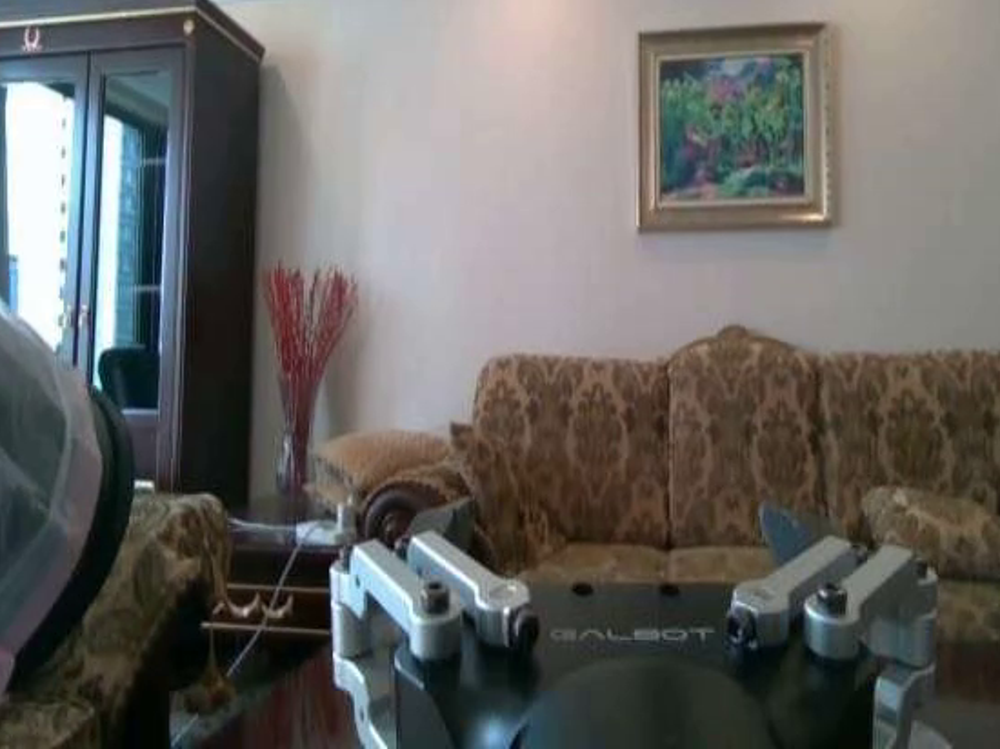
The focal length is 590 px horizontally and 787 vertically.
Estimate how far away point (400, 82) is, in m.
2.72
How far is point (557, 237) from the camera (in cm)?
256.0
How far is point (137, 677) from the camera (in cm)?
108.3
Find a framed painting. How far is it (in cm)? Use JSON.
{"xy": [735, 99], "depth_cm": 248.1}
